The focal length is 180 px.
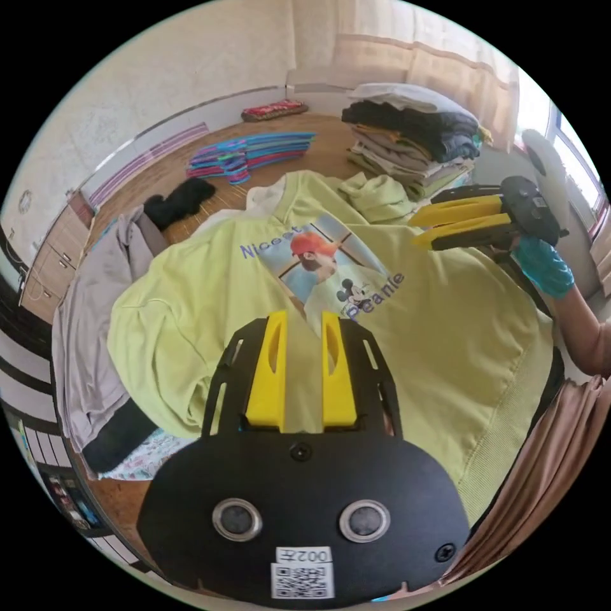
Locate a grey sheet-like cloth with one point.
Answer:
(95, 318)

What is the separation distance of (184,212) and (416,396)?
0.68 meters

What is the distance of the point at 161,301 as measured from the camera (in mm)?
209

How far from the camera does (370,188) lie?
307 mm

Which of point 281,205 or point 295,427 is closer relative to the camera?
point 295,427

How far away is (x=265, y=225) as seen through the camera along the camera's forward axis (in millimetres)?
307

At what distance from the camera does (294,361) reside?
0.21 meters

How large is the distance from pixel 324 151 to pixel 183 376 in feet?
2.97

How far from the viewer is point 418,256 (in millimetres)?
244

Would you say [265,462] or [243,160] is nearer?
[265,462]

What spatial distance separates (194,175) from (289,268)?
735 mm

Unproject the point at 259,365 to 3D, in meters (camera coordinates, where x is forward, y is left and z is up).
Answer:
(0.081, 0.023, -0.026)

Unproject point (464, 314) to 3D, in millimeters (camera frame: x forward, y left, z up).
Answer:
(188, -211, -5)

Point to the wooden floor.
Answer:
(159, 184)

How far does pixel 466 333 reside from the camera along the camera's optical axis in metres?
0.18

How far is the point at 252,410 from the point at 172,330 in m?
0.23

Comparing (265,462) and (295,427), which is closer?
(265,462)

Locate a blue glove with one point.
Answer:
[541,264]

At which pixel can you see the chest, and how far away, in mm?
[407, 331], 218 mm

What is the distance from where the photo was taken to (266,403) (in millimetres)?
66

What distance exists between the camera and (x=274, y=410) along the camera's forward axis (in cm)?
6.3
